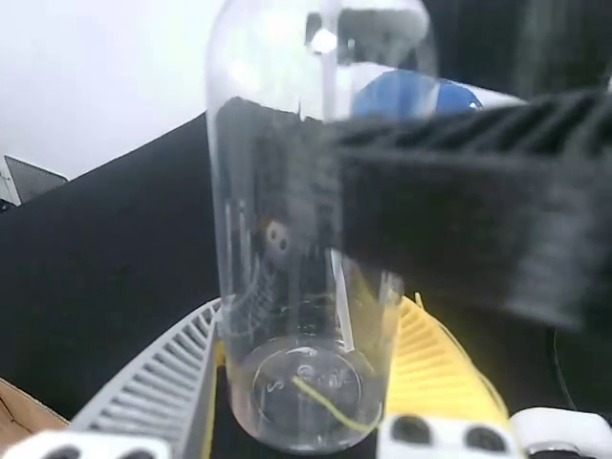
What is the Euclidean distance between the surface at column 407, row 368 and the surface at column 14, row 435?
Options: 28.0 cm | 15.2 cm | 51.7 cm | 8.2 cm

28.0 cm

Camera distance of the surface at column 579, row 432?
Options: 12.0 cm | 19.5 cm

12.0 cm

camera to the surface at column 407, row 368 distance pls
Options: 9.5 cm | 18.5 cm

9.5 cm

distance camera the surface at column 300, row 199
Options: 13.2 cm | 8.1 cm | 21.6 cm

8.1 cm

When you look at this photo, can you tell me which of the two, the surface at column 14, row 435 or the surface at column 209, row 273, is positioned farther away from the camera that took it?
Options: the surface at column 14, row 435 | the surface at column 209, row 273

the surface at column 209, row 273

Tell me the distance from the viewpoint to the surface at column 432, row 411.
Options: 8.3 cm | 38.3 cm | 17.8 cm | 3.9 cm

8.3 cm

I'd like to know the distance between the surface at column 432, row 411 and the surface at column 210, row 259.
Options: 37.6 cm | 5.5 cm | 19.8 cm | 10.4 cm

37.6 cm

